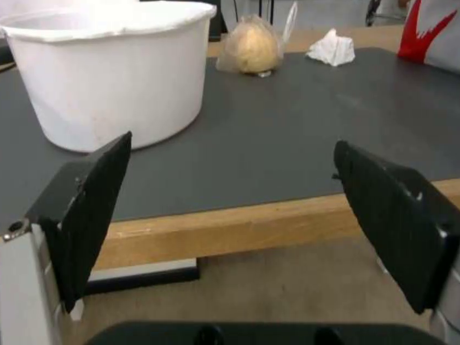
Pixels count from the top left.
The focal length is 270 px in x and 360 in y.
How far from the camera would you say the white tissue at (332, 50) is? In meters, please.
approx. 0.484 m
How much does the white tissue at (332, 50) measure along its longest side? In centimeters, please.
approx. 6.7 cm
